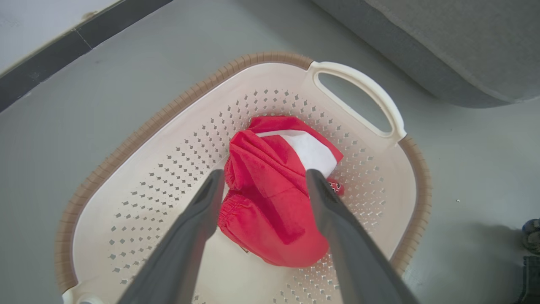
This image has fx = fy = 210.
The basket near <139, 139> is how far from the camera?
0.179 m
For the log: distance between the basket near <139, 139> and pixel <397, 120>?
0.229 m
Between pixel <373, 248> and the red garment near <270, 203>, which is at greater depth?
the red garment near <270, 203>
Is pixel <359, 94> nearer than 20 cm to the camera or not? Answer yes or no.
no
